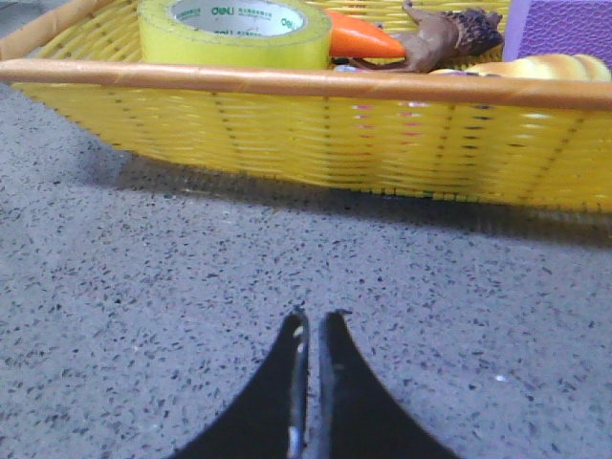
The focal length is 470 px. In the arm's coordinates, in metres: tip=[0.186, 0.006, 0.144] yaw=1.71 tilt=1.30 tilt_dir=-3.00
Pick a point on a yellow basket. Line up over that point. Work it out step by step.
Yellow basket: at (316, 135)
Spot straight below the gripper: (316, 434)
Offset right in the image ≈ 0.005 m
Offset up in the image ≈ 0.100 m
Image right, in the arm's axes = (cos(yaw), sin(yaw)) = (cos(1.71), sin(1.71)) = (-0.139, 0.990)
Image up, in the arm's axes = (-sin(yaw), cos(yaw)) = (-0.990, -0.139)
Move = offset right × image right + offset up × image up = 0.005 × (-0.139, 0.990) + 0.100 × (-0.990, -0.139) = (-0.100, -0.009) m
New position = tip + move = (0.186, 0.006) + (-0.100, -0.009) = (0.086, -0.003) m
Distance to move = √((-0.100)² + (-0.009)²) = 0.100 m
Lined up to begin with (within 0.02 m)? 0.100 ≥ 0.02, so no
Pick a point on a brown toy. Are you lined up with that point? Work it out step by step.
Brown toy: at (446, 40)
Spot straight below the gripper: (316, 434)
Offset right in the image ≈ 0.104 m
Offset up in the image ≈ 0.271 m
Image right, in the arm's axes = (cos(yaw), sin(yaw)) = (cos(1.71), sin(1.71)) = (-0.139, 0.990)
Image up, in the arm's axes = (-sin(yaw), cos(yaw)) = (-0.990, -0.139)
Move = offset right × image right + offset up × image up = 0.104 × (-0.139, 0.990) + 0.271 × (-0.990, -0.139) = (-0.283, 0.065) m
New position = tip + move = (0.186, 0.006) + (-0.283, 0.065) = (-0.097, 0.071) m
Distance to move = √((-0.283)² + 0.065²) = 0.290 m
Lined up (within 0.02 m)? 0.290 ≥ 0.02, so no
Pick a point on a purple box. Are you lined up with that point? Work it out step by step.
Purple box: at (559, 28)
Spot straight below the gripper: (316, 434)
Offset right in the image ≈ 0.159 m
Offset up in the image ≈ 0.224 m
Image right, in the arm's axes = (cos(yaw), sin(yaw)) = (cos(1.71), sin(1.71)) = (-0.139, 0.990)
Image up, in the arm's axes = (-sin(yaw), cos(yaw)) = (-0.990, -0.139)
Move = offset right × image right + offset up × image up = 0.159 × (-0.139, 0.990) + 0.224 × (-0.990, -0.139) = (-0.244, 0.126) m
New position = tip + move = (0.186, 0.006) + (-0.244, 0.126) = (-0.058, 0.132) m
Distance to move = √((-0.244)² + 0.126²) = 0.275 m
Lined up (within 0.02 m)? 0.275 ≥ 0.02, so no
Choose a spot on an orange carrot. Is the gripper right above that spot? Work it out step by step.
Orange carrot: at (360, 38)
Spot straight below the gripper: (316, 434)
Offset right in the image ≈ 0.040 m
Offset up in the image ≈ 0.258 m
Image right, in the arm's axes = (cos(yaw), sin(yaw)) = (cos(1.71), sin(1.71)) = (-0.139, 0.990)
Image up, in the arm's axes = (-sin(yaw), cos(yaw)) = (-0.990, -0.139)
Move = offset right × image right + offset up × image up = 0.040 × (-0.139, 0.990) + 0.258 × (-0.990, -0.139) = (-0.261, 0.004) m
New position = tip + move = (0.186, 0.006) + (-0.261, 0.004) = (-0.075, 0.010) m
Distance to move = √((-0.261)² + 0.004²) = 0.261 m
Lined up (within 0.02 m)? 0.261 ≥ 0.02, so no
